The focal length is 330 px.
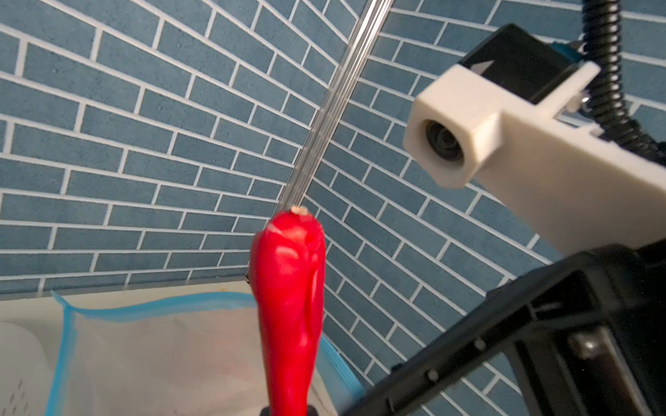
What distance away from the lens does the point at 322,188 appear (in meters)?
0.711

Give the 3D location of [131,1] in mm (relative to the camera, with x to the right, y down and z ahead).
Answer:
(-234, -222, 362)

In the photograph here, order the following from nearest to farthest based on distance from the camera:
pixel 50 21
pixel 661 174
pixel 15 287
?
pixel 661 174
pixel 50 21
pixel 15 287

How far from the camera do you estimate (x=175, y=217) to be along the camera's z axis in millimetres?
539

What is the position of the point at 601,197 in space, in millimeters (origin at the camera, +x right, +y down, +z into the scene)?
(81, -2, 114)

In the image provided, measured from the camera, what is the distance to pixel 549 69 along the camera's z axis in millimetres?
130

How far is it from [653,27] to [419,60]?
28.2 centimetres

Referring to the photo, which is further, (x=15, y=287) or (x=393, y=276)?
(x=393, y=276)

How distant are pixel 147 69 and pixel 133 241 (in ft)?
0.830

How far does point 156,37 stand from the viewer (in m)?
0.399

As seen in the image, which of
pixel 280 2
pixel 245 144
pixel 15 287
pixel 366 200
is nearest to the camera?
pixel 15 287

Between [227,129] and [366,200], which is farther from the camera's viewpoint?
[366,200]

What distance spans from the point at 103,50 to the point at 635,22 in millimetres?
651

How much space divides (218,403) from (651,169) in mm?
457

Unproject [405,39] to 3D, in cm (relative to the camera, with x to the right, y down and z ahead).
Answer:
(12.6, -28.6, 64.7)

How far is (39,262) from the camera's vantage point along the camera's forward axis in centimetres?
40.0

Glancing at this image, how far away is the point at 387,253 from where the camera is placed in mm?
622

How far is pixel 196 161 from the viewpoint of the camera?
0.522 m

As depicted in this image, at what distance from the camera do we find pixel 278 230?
0.208 ft

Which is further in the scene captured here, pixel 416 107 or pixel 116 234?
pixel 116 234

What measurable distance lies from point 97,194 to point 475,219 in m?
0.569

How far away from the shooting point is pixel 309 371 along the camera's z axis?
0.069 m

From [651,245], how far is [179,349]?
1.621ft
